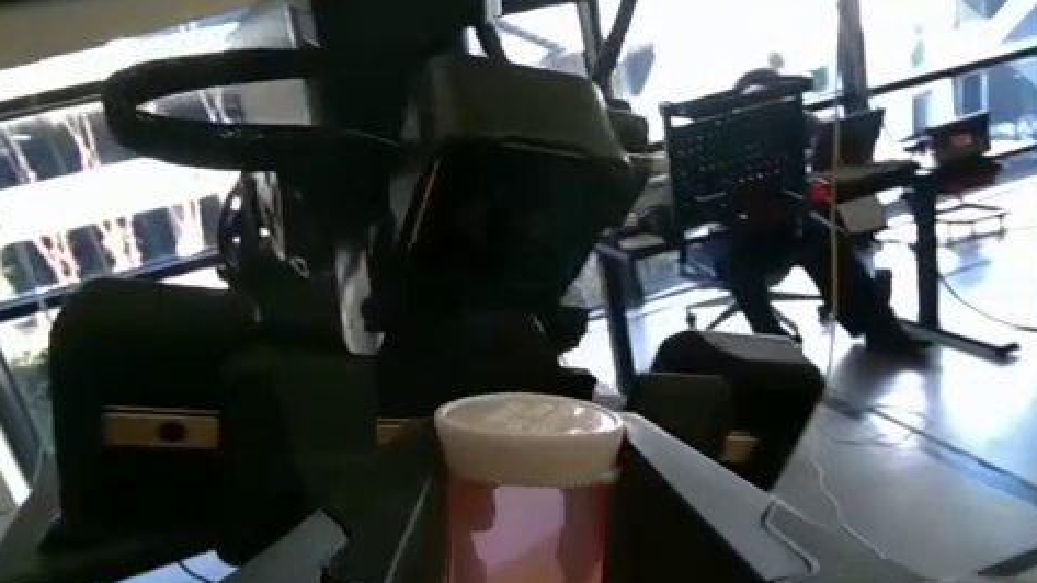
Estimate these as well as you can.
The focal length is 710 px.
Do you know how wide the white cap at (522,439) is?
2.4cm.
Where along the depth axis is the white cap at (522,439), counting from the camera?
9.2cm.
